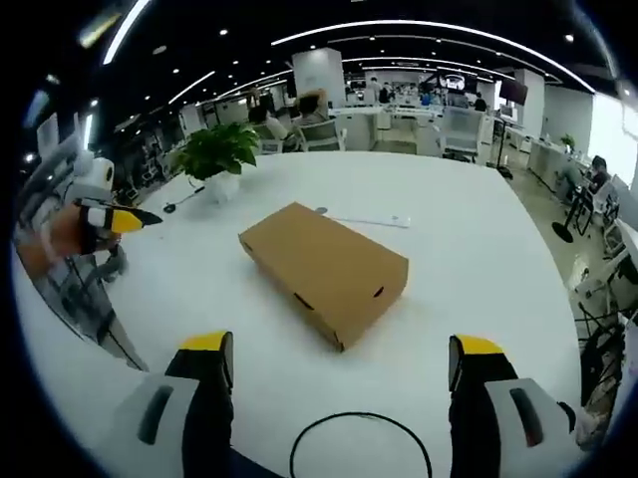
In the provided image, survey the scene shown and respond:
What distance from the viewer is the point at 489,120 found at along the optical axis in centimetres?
193.0

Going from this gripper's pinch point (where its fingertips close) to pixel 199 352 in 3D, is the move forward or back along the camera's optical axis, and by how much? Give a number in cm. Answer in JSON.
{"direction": "back", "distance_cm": 5.4}

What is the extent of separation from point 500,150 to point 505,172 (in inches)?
15.98

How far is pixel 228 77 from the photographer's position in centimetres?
393.7

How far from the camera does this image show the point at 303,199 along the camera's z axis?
653 mm

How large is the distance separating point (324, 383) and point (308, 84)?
5730 millimetres

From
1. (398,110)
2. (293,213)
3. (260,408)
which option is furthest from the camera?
(398,110)

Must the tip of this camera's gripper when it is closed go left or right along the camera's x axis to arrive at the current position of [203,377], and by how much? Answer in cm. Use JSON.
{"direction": "left", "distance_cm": 6.1}

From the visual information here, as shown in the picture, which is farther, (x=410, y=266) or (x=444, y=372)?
(x=410, y=266)

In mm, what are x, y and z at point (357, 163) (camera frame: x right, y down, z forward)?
(110, -341, 851)

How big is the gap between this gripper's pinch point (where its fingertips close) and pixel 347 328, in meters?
0.120

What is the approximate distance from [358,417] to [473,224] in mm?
516

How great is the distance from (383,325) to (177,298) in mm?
465

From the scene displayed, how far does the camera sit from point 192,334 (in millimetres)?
325

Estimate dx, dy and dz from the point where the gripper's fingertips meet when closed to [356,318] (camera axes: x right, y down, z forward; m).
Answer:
(0.019, 0.036, 0.115)

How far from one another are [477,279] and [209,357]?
0.441m

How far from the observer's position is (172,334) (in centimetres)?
32.2

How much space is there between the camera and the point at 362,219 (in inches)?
20.95

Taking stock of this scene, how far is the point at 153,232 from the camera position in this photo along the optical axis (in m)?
0.682

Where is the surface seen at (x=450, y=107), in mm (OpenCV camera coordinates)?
(1218, -1405, 1566)

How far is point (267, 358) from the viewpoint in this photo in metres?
0.291

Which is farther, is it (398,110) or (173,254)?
(398,110)

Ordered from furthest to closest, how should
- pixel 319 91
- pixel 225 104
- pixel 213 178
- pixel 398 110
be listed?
pixel 225 104 → pixel 398 110 → pixel 319 91 → pixel 213 178

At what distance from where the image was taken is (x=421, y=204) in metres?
0.558

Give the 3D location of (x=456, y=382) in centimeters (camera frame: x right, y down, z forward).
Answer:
(5.6, 6.4, 6.7)

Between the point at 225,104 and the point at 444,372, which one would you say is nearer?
the point at 444,372

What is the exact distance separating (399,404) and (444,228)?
1.343 ft
